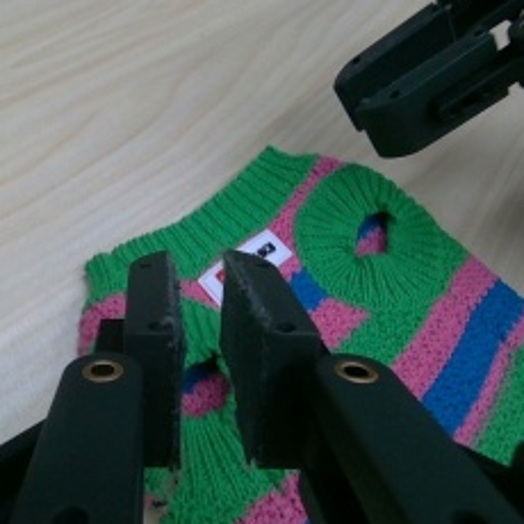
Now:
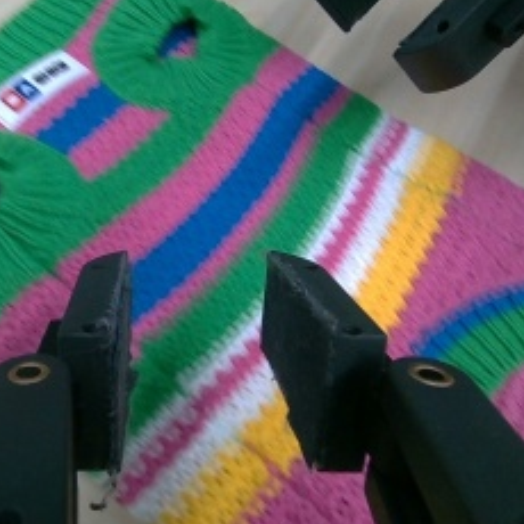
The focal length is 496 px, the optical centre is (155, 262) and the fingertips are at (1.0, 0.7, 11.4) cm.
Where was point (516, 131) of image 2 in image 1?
out of view
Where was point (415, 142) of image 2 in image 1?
out of view
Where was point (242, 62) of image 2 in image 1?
[436, 268]
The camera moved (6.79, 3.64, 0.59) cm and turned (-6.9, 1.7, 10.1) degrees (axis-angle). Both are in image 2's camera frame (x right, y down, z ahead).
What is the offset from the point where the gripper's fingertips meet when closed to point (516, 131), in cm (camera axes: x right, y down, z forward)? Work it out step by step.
In image 1: out of view, so can't triangulate
Estimated depth ≈ 19.6 cm
Right of the camera ≈ 14.4 cm
Down from the camera ≈ -5.3 cm
From the fingertips = (right, down, depth) − fingertips = (14.4, -5.3, 19.6) − (1.0, 0.7, 11.4) = (13.4, -6.0, 8.2) cm
Would closing now pinch that exact spot? no
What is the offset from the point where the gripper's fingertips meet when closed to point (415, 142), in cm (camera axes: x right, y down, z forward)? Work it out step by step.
In image 1: out of view, so can't triangulate
Estimated depth ≈ 18.0 cm
Right of the camera = (x − centre x) × depth ÷ focal length = (415 − 155) × 18.0 ÷ 496 = 9.4 cm
Down from the camera = (y − centre y) × depth ÷ focal length = (142 − 262) × 18.0 ÷ 496 = -4.4 cm
From the fingertips = (right, down, depth) − fingertips = (9.4, -4.4, 18.0) − (1.0, 0.7, 11.4) = (8.4, -5.1, 6.6) cm
Would closing now pinch that exact spot? no
